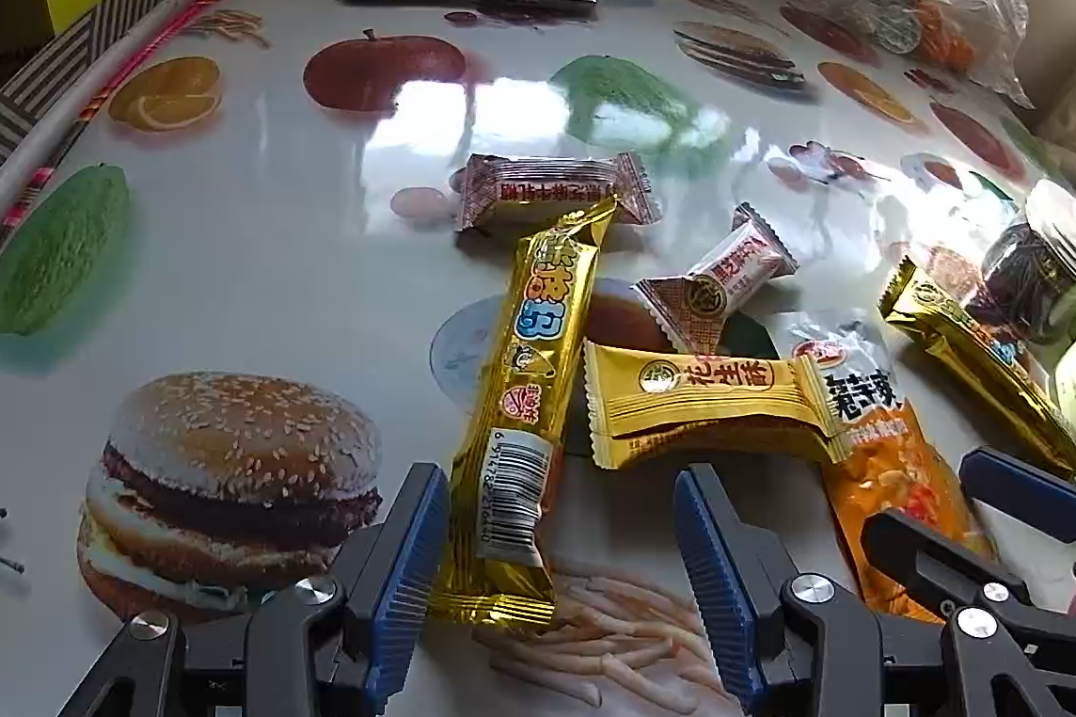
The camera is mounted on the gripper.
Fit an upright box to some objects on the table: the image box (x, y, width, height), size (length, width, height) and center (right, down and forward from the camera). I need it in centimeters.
long gold snack packet: [584, 341, 264, 129], [8.0, 3.4, 2.4], [5.3, 1.6, 16.1] cm

